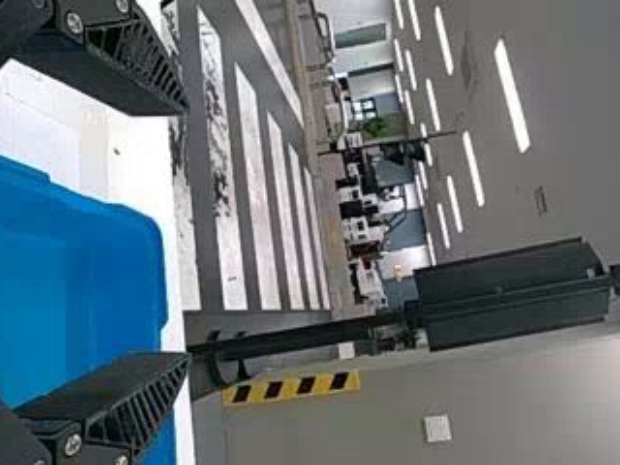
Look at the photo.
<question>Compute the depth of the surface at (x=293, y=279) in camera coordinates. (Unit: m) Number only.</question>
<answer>4.58</answer>
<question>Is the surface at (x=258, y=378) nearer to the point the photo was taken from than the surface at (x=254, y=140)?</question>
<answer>yes</answer>
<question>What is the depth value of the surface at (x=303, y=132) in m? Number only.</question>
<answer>6.78</answer>
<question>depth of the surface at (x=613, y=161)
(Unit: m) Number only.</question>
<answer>2.76</answer>
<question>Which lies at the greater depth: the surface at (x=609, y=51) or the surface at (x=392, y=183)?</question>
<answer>surface at (x=392, y=183)</answer>
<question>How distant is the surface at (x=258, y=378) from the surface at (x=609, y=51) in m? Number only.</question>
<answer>3.10</answer>
